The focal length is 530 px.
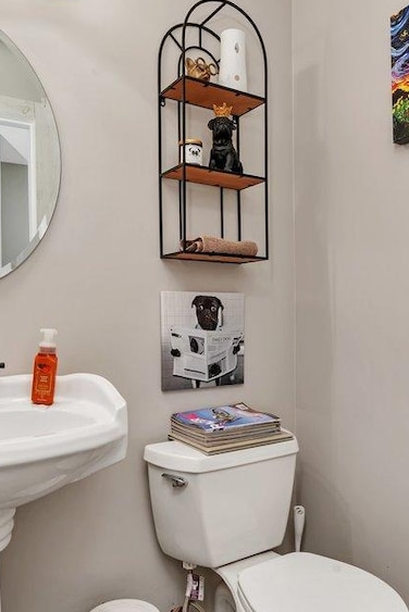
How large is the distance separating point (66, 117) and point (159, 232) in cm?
43

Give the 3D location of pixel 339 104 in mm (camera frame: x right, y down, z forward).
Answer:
(448, -669, 1768)

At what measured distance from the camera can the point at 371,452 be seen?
1672 mm

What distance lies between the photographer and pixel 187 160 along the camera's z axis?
159 centimetres

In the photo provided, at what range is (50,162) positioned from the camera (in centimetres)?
145

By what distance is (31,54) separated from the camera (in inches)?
56.2

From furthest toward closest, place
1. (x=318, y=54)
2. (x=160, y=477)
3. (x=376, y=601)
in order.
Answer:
(x=318, y=54), (x=160, y=477), (x=376, y=601)

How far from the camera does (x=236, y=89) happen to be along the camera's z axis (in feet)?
5.41

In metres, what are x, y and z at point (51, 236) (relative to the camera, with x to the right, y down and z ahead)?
(-0.43, -0.20, 1.47)

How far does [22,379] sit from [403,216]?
3.82 feet

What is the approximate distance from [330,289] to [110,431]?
1.02 m

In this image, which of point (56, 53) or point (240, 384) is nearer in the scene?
point (56, 53)

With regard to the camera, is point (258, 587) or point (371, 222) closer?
point (258, 587)

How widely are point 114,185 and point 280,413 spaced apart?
3.29 ft

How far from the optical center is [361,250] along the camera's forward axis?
1.70 meters

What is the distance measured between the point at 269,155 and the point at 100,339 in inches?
36.2

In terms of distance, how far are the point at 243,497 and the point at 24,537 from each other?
62cm

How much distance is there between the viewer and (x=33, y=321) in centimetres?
143

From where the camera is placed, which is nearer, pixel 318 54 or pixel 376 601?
pixel 376 601

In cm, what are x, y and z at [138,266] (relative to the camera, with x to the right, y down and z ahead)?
(-20, -12, 162)

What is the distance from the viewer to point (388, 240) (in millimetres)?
1606

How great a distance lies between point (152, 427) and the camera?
5.40 ft

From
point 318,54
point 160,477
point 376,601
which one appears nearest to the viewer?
point 376,601
